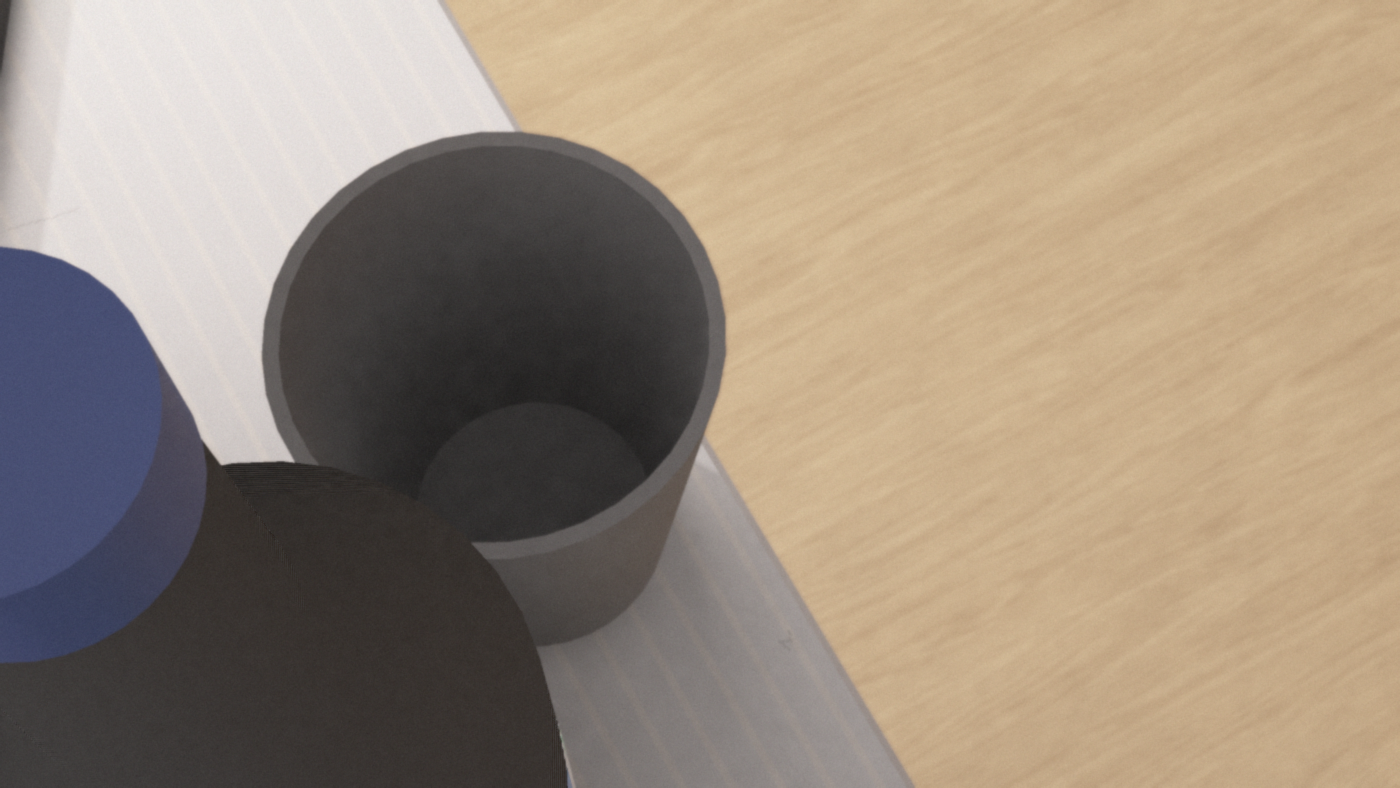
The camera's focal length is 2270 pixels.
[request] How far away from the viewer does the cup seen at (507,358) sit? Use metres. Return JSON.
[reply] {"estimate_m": 0.478}
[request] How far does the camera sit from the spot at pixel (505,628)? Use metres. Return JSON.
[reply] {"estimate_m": 0.283}
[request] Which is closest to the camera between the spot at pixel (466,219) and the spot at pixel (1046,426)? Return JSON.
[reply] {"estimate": "spot at pixel (466,219)"}
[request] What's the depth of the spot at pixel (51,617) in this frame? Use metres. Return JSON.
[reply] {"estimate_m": 0.179}
